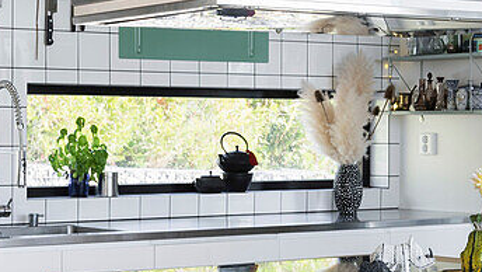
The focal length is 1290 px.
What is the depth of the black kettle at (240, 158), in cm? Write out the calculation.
Edges: (236, 130), (234, 192)
Real span ≈ 26.0 cm
Apparent span = √((236 - 234)² + (192 - 130)²) = 62 px
Depth = focal length × real span / apparent span = 1290 × 26.0 / 62 = 541.0 cm
